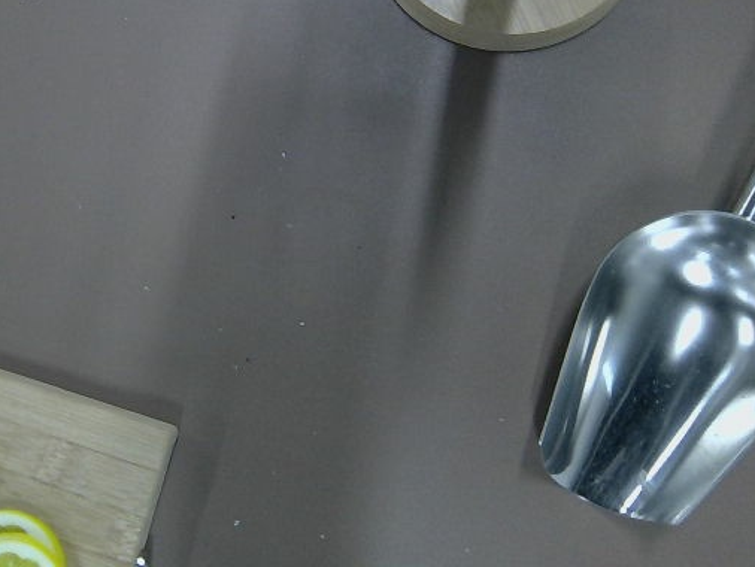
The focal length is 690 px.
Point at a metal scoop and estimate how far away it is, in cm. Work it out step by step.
Location: (655, 366)
Endpoints: (625, 514), (716, 212)
Span in pixels = √((716 - 625)² + (514 - 212)²) = 315 px
Real span ≈ 14.8 cm
Distance = focal length · real span / span in pixels = 690 · 14.8 / 315 = 32.4 cm
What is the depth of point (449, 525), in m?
0.338
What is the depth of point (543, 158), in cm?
36.8
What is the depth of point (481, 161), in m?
0.371
